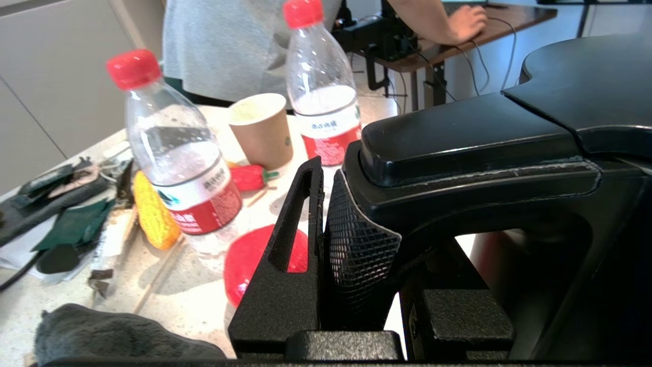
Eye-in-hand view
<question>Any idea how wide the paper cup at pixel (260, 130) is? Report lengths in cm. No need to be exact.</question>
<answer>7</answer>
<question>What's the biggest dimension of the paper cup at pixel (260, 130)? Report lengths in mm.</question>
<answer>98</answer>
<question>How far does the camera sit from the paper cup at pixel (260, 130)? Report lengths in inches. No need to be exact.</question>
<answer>16</answer>
